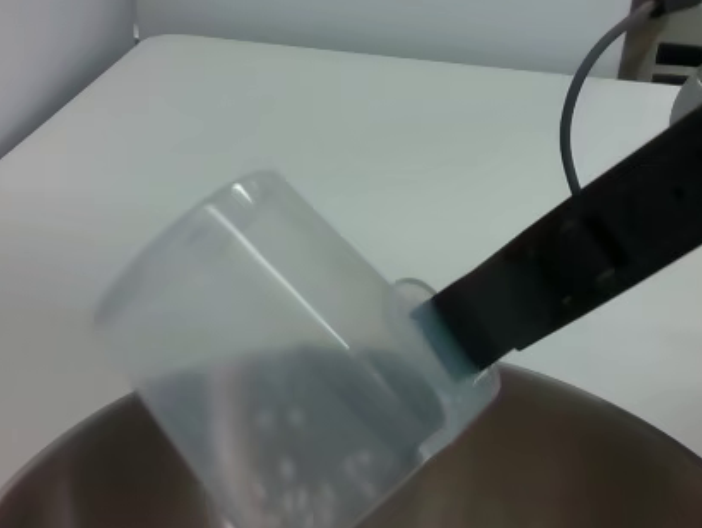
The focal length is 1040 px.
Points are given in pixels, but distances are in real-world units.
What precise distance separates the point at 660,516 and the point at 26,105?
0.520 metres

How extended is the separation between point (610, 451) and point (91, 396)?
0.236 metres

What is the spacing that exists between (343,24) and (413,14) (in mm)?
57

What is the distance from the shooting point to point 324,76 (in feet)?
2.527

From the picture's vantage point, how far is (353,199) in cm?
61.4

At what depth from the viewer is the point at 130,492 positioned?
31.0cm

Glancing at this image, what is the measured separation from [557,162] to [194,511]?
1.325 feet

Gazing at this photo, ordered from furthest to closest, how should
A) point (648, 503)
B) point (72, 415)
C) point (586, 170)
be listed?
point (586, 170)
point (72, 415)
point (648, 503)

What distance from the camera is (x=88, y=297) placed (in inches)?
20.52

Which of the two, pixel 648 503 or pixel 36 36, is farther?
pixel 36 36

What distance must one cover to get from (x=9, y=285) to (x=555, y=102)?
1.324 feet

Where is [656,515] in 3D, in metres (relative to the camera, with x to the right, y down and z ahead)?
(0.088, 0.073, 0.312)

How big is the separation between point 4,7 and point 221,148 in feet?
0.526

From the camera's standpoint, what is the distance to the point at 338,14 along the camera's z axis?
82.4 cm

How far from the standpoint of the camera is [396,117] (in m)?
0.712

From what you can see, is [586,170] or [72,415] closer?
[72,415]

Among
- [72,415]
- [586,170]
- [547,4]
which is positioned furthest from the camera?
[547,4]

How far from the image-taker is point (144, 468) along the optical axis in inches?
12.34

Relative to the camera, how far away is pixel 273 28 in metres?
0.841

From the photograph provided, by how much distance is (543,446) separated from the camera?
0.333 metres

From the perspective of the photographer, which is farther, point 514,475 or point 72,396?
point 72,396

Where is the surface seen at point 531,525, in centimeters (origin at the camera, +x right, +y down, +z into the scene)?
(5.7, 8.3, 33.9)

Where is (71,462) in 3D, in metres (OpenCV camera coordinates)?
(-0.078, 0.055, 0.291)
